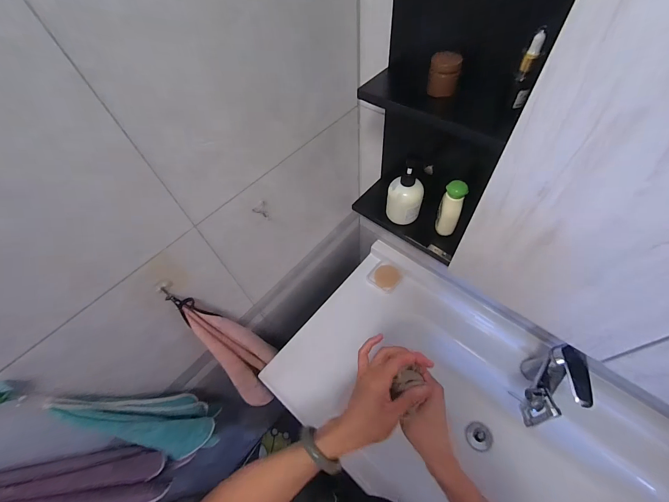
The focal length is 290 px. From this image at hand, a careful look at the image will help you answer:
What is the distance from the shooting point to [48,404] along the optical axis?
409 mm

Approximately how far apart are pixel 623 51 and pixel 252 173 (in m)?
0.43

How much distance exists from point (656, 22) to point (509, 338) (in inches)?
27.32

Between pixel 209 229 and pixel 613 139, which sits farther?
pixel 209 229

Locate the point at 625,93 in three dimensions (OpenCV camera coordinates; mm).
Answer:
(223, -121, 225)

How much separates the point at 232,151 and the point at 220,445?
1151 millimetres

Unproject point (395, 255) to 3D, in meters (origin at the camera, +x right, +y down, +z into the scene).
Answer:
(0.182, 0.013, 0.875)

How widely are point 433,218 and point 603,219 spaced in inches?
11.66

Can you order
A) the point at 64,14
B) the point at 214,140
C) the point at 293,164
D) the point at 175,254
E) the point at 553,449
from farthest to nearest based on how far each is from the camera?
1. the point at 553,449
2. the point at 293,164
3. the point at 175,254
4. the point at 214,140
5. the point at 64,14

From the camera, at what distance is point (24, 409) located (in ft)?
1.27

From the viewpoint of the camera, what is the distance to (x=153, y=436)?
602 millimetres

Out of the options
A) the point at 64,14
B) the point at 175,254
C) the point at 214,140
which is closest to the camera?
the point at 64,14

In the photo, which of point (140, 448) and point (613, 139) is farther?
point (140, 448)

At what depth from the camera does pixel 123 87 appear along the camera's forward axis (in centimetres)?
29.5

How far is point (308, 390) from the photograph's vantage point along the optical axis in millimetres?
754

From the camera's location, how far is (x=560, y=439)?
699mm

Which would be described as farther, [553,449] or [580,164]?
[553,449]

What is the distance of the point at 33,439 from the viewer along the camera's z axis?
1.406 ft

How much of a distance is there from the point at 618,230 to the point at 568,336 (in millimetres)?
224

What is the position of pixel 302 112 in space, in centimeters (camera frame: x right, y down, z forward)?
(-5.3, -23.2, 49.1)

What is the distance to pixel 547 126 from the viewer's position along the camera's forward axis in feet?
0.90

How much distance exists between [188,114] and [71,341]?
340mm

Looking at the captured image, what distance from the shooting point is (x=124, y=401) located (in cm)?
53.1
